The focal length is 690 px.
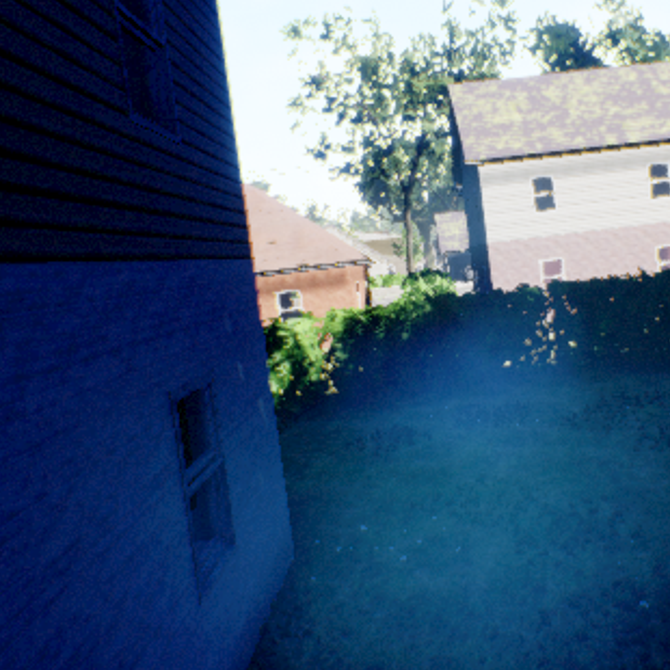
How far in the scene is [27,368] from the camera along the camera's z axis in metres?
3.59

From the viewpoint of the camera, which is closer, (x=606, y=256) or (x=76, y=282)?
(x=76, y=282)

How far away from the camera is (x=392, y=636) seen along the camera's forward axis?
6328 millimetres

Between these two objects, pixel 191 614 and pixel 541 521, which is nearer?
pixel 191 614

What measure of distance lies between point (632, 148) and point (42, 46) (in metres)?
27.2

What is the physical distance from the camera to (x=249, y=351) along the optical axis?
759 centimetres

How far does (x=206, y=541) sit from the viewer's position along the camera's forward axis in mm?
8486

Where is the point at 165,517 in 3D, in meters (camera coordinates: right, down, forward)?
(-1.06, 1.19, 4.98)

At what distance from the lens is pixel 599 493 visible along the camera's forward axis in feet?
28.1

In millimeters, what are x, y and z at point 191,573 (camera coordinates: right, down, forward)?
(-956, 1677, 5328)

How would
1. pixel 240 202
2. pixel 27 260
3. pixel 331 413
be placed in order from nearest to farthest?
pixel 27 260
pixel 240 202
pixel 331 413

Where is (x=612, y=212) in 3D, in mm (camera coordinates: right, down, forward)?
(11719, -5158, 27268)

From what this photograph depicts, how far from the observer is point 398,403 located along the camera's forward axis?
53.0ft

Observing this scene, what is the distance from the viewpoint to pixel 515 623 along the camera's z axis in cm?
608

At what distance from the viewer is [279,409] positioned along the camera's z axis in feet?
57.9

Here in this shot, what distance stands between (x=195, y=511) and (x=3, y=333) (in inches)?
123

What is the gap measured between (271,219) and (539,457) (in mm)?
23032

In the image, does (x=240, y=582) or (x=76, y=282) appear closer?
(x=76, y=282)

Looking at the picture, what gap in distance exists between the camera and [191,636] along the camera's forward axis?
17.1 ft

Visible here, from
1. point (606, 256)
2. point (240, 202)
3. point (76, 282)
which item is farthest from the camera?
point (606, 256)

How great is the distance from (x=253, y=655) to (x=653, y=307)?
40.7ft

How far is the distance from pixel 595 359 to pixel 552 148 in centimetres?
1450

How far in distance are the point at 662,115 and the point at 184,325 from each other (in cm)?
2846
